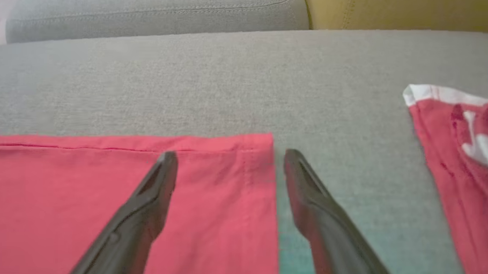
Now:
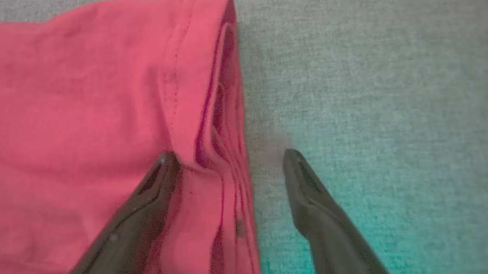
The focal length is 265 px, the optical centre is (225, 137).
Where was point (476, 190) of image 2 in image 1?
out of view
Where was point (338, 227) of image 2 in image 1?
on the gripper
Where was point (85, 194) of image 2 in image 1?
out of view
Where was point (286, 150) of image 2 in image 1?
moved
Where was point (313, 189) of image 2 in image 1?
on the gripper
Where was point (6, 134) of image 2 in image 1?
out of view
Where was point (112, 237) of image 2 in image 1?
on the gripper
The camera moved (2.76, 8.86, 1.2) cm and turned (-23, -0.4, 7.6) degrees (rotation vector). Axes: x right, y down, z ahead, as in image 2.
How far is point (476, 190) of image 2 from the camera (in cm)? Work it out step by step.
Match in image 1: out of view, so can't triangulate
Depth ≈ 9.0 cm
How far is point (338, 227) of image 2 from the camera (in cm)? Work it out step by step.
Match in image 1: it moves with the camera, so can't triangulate
Depth ≈ 7.0 cm
